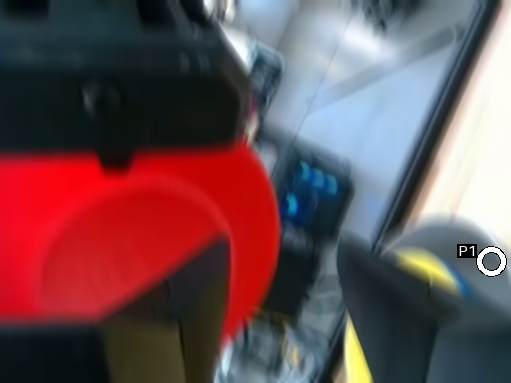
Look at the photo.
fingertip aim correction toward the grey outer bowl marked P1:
Right 0.165 m; down 0.077 m.
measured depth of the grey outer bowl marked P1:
0.253 m.
